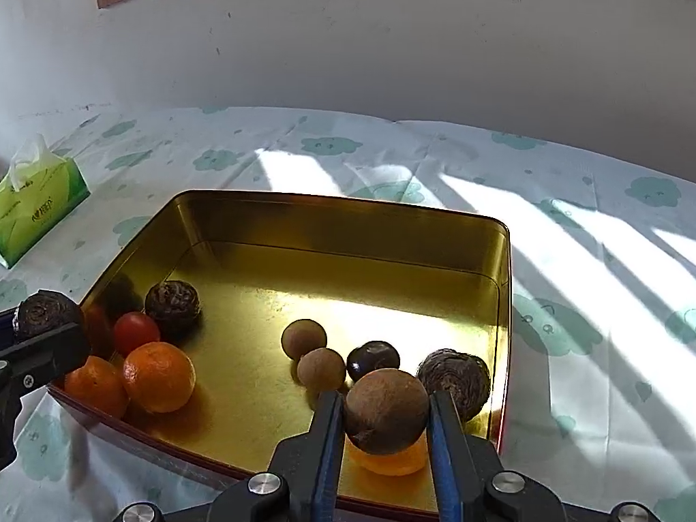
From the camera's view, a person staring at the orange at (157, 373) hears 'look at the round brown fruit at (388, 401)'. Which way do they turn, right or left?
Right.
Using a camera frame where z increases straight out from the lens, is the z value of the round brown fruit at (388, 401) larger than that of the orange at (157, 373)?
No.
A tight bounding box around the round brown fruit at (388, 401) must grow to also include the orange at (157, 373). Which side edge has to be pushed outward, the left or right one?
Left.
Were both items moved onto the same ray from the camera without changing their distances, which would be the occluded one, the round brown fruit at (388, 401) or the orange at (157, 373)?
The orange.
